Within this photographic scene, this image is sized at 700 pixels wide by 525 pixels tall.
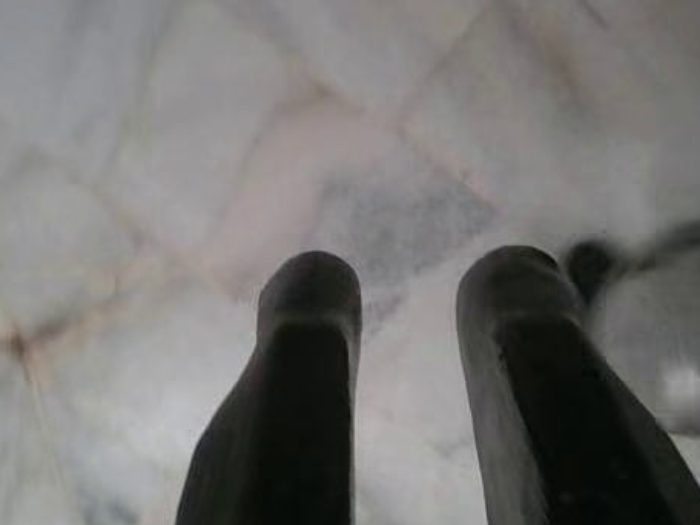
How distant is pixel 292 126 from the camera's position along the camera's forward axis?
655mm

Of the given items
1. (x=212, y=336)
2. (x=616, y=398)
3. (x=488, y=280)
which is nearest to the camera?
(x=616, y=398)

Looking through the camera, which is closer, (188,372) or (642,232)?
(642,232)

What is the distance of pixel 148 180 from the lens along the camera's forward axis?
2.281 ft

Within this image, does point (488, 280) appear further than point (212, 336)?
No

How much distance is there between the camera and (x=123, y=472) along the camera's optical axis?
728 mm

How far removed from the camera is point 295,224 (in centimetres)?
66.3

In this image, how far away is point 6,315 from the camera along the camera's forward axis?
757 mm

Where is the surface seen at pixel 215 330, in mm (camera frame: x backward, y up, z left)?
(-690, -76, 148)

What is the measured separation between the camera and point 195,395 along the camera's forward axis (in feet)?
2.298

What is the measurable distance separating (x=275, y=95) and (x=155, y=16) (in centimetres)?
17.3

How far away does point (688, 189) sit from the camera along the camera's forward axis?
588 mm

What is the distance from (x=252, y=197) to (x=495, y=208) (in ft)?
0.838

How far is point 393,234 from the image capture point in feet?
2.121

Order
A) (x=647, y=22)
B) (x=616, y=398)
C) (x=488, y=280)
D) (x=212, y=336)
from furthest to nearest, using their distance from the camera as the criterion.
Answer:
(x=212, y=336) → (x=647, y=22) → (x=488, y=280) → (x=616, y=398)

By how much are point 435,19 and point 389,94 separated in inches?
3.44

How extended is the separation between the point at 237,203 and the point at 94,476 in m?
0.370

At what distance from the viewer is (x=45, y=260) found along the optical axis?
73.4cm

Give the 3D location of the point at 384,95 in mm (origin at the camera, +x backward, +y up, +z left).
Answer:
(-637, 171, -36)

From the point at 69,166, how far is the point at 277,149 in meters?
0.252

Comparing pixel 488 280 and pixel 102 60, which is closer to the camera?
pixel 488 280

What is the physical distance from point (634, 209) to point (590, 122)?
0.096m

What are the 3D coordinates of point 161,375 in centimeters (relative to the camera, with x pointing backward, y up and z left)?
(-70.9, -12.8, 21.2)
